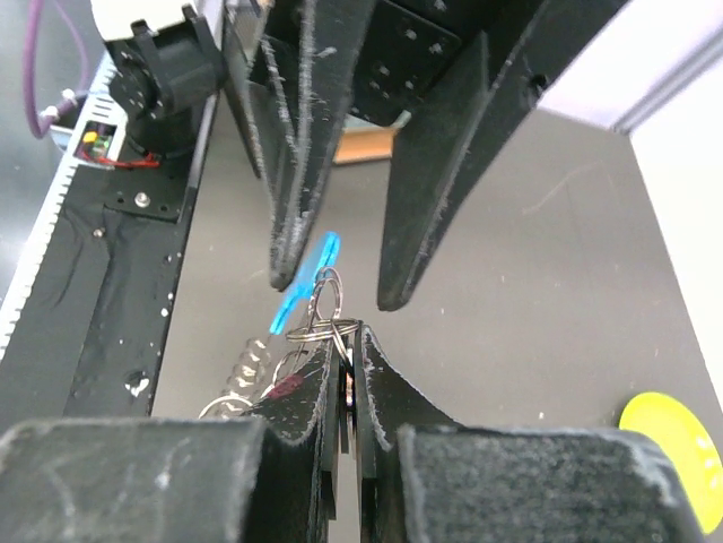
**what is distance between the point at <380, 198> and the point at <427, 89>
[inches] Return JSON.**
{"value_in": 15.5}

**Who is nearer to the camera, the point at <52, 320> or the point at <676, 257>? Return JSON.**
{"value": "point at <52, 320>"}

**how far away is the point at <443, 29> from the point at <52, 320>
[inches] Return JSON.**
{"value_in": 15.3}

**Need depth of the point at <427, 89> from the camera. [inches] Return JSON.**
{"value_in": 6.4}

